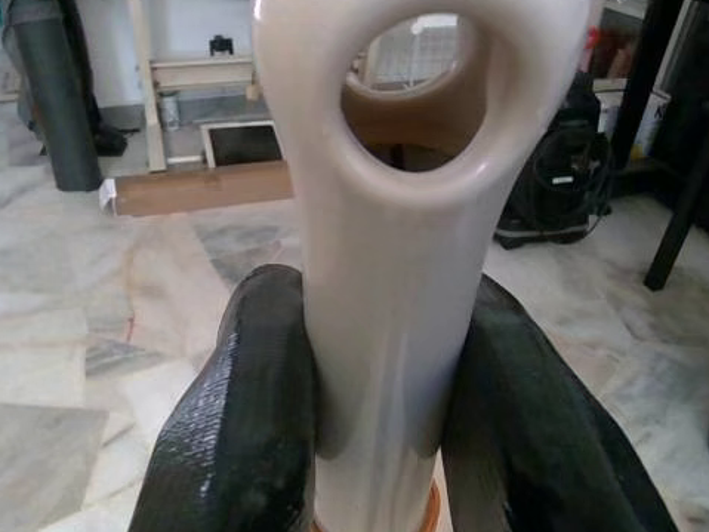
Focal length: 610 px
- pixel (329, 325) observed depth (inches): 3
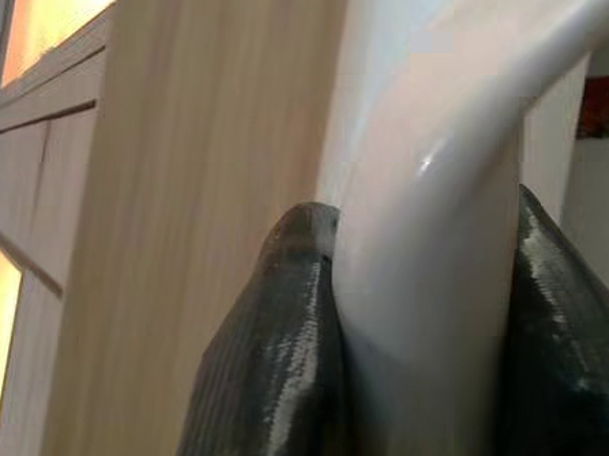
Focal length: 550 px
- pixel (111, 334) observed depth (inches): 34
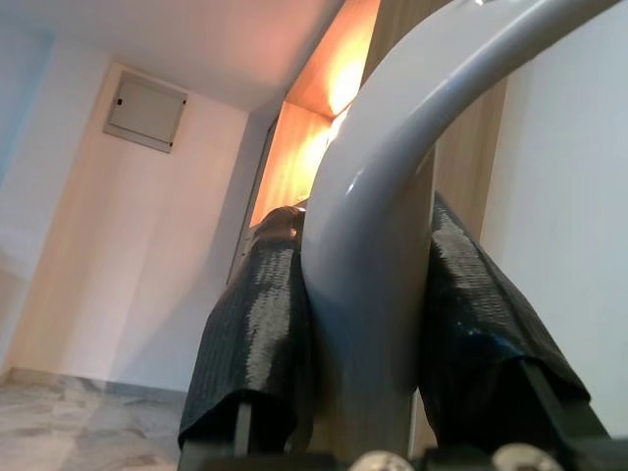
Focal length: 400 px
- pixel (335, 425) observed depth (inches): 3
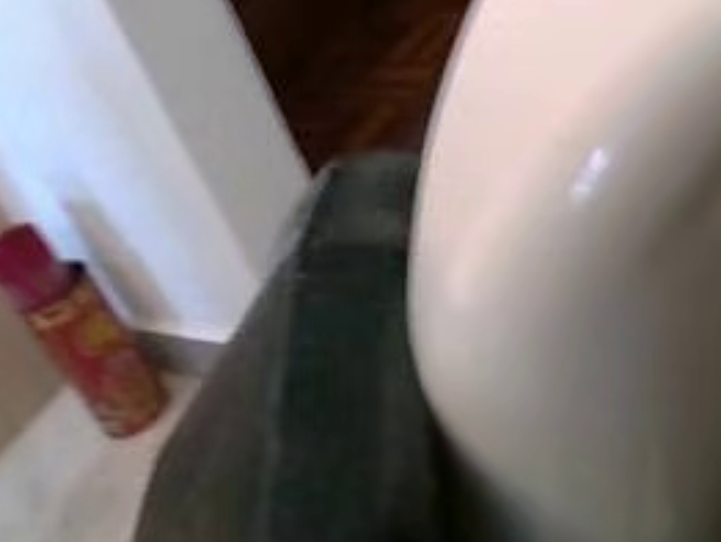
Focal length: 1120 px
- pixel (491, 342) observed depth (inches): 2
